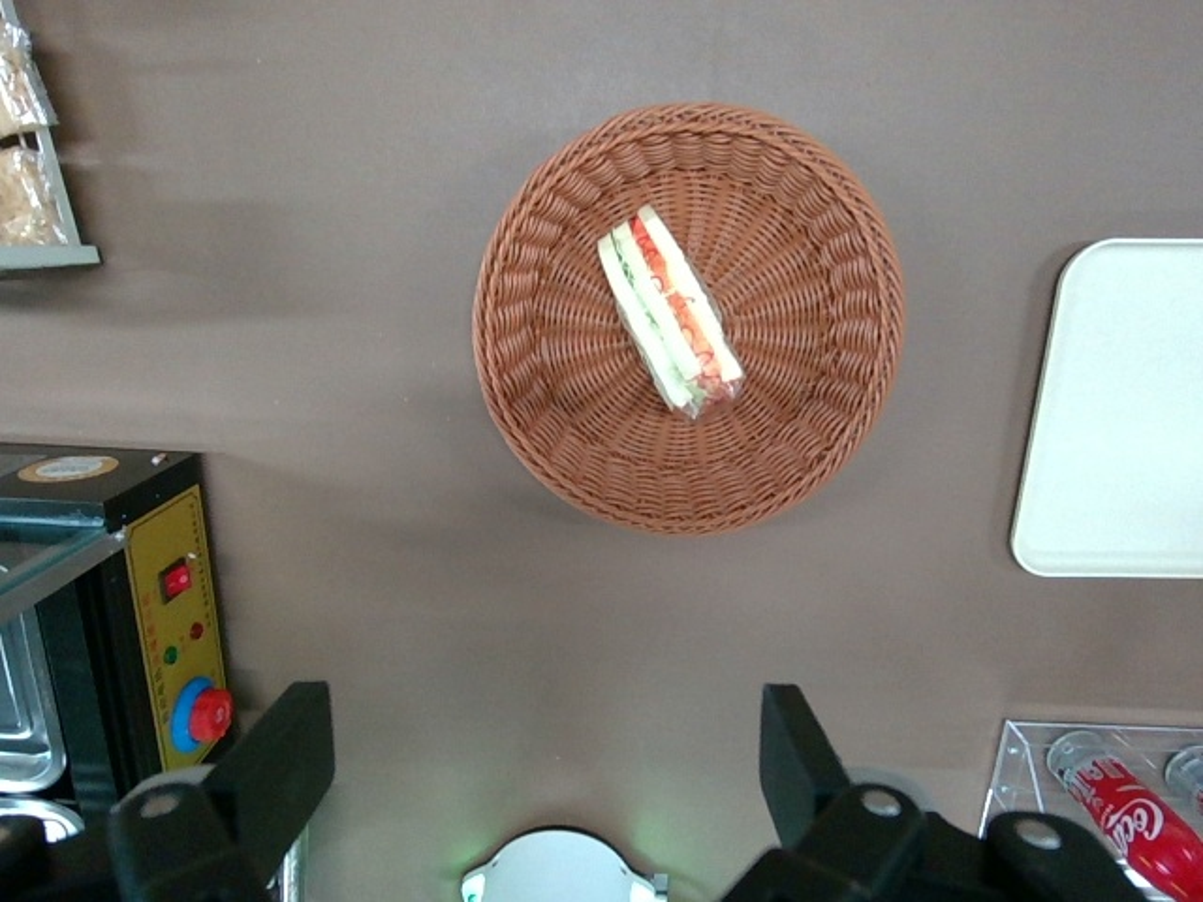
The estimated width of the round reddish-brown basket is 28.9 cm.
The estimated distance from the sandwich @ column 670, row 314 to the round reddish-brown basket @ column 564, row 433 is 14.3 cm.
